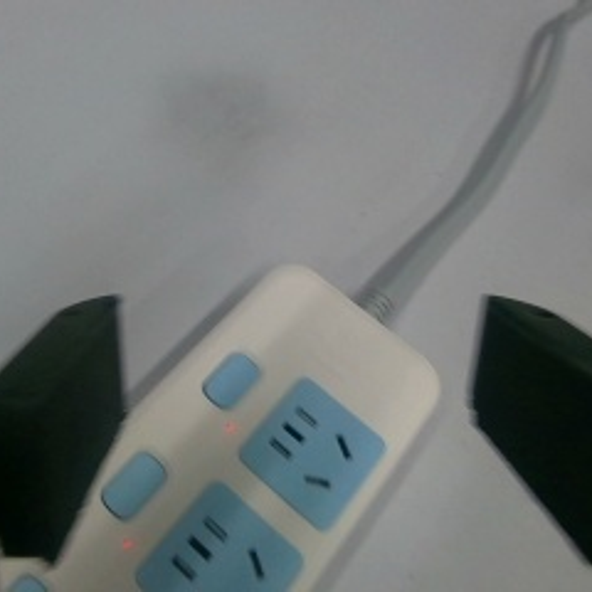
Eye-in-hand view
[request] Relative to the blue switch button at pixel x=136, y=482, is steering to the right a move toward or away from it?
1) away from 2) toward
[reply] 1)
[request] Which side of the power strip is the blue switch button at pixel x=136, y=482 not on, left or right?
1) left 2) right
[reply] 2)
